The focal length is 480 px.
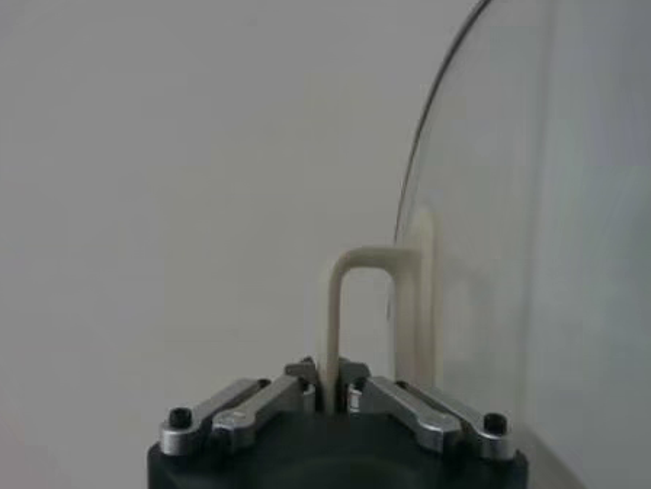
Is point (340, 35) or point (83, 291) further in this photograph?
point (83, 291)

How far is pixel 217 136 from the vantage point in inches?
23.25

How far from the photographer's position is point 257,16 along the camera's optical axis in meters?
0.574

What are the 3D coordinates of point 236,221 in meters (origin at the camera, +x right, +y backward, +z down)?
(-0.113, -0.600, -0.028)

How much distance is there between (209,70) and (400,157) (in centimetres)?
25.7

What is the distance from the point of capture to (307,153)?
58.8cm

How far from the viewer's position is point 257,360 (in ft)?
2.025

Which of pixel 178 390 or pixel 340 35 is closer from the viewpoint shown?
pixel 340 35

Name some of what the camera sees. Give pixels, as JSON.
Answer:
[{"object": "glass", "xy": [595, 242]}]

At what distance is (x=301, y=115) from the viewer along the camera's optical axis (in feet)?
1.914

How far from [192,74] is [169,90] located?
0.035m

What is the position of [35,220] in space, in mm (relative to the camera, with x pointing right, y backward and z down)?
(-384, -613, -32)

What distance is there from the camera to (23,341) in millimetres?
630

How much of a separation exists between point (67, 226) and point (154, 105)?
196 mm

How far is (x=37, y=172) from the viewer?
0.608 metres

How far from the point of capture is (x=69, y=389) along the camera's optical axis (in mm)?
633

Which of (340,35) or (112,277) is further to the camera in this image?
(112,277)

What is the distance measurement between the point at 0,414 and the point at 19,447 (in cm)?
5.4
